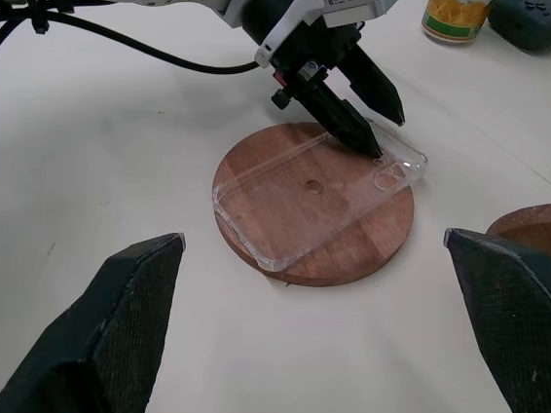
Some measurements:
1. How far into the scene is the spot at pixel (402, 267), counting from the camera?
about 255 millimetres
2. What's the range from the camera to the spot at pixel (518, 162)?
about 322 millimetres
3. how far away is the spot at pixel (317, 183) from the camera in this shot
about 281 millimetres
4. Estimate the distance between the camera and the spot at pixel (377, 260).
about 244 millimetres
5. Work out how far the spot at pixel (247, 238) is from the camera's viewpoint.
about 251 millimetres
